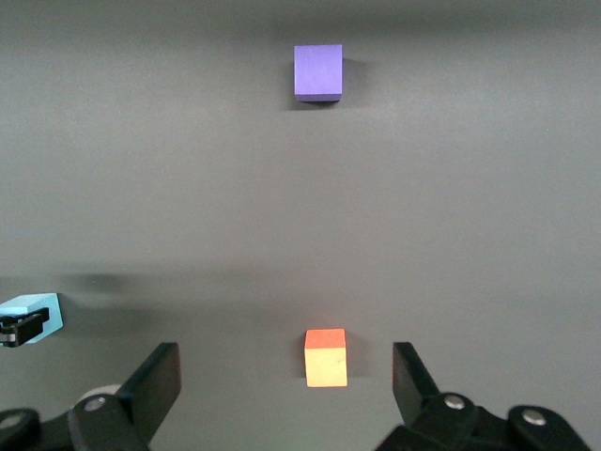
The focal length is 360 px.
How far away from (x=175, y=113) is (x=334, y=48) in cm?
25.0

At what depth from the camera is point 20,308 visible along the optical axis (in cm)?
54.8

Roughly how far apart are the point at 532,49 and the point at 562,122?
11.0 cm

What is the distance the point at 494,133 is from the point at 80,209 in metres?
0.640

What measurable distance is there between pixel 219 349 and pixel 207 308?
0.075 metres

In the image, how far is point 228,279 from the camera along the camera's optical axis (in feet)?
1.908

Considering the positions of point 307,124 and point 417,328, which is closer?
point 307,124

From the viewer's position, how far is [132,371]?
2.049 ft

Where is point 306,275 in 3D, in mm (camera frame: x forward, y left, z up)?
(572, -6, -77)

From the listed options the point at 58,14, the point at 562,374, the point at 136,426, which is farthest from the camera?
the point at 562,374

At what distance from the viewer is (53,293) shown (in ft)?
1.984

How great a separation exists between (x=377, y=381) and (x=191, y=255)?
368mm

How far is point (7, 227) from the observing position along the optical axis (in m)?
0.590

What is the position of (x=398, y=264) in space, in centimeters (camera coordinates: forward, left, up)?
(55.9, -14.7, -5.8)

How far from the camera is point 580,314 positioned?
55.4 cm

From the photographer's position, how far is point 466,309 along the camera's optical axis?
0.565 meters

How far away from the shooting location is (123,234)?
579mm

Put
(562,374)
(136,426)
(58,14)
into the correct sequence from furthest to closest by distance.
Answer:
1. (562,374)
2. (58,14)
3. (136,426)

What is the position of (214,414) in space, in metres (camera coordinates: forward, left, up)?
(0.630, 0.154, -0.328)

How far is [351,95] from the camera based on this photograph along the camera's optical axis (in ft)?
1.699

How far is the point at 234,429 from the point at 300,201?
420 mm

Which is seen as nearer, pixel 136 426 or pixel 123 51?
pixel 136 426
